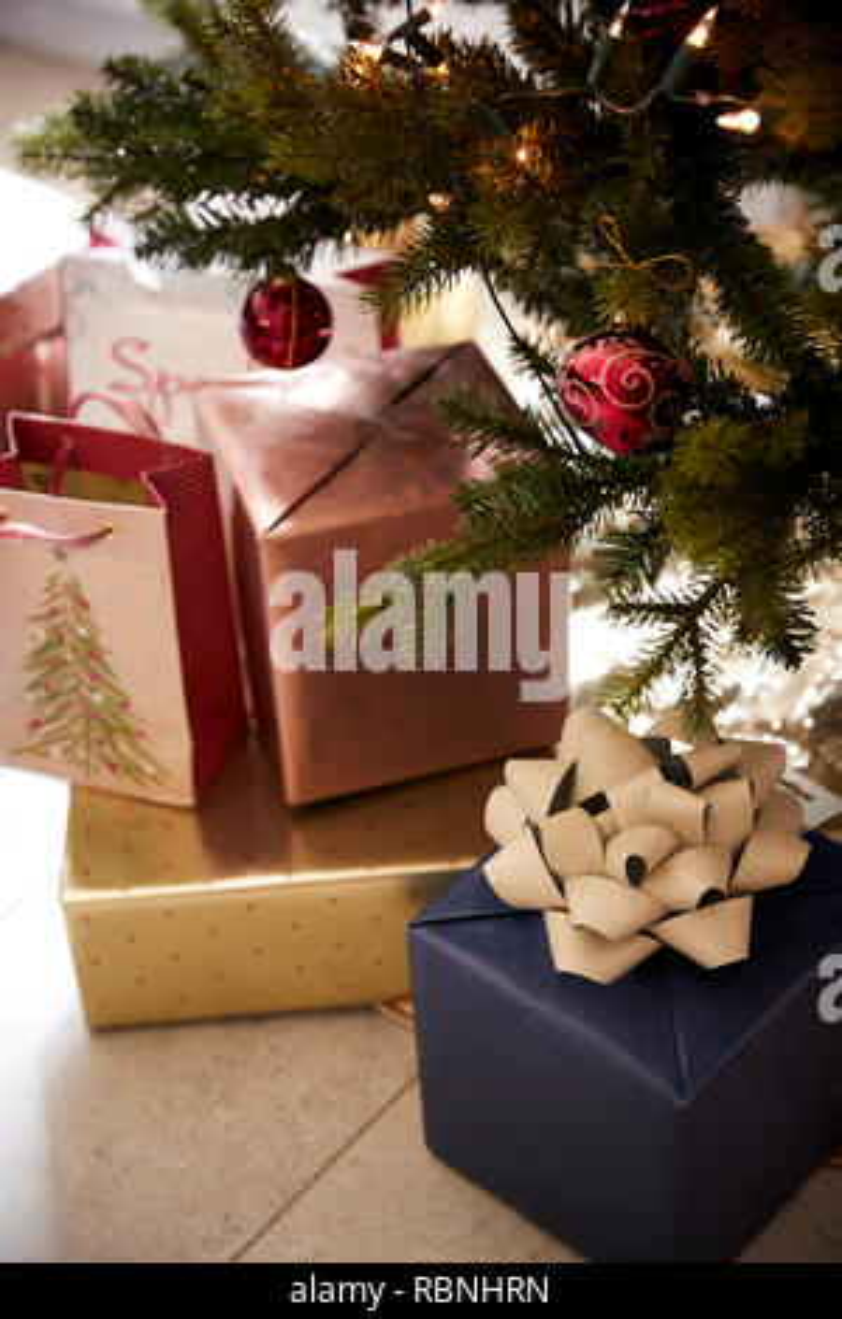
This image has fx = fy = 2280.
1. Does the camera see the red christmas bauble at column 624, row 388 from a shorter distance than the copper wrapped gift at column 366, row 509? Return JSON.
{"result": true}
2. Camera-to-gold gift bow at column 644, row 846 range, in m? Round it. Return JSON.
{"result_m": 1.1}
3. Is pixel column 15, row 1065 less than 2.9 meters away from where the picture was taken? Return JSON.
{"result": true}
4. Depth of pixel column 837, row 624 from the viewer, in m? Round it. Return JSON.
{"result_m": 1.4}
5. Please tell me the depth of pixel column 823, row 1059 as seen from the camera. Use m. Round it. Return JSON.
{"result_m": 1.2}
6. Let me know the depth of pixel column 21, row 646. Use m. Round it. Return JSON.
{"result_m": 1.3}
7. Tell me how far it is between the copper wrapped gift at column 366, row 509 and the red christmas bauble at column 624, row 388. Use m. Round it. Return JSON.
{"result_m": 0.2}
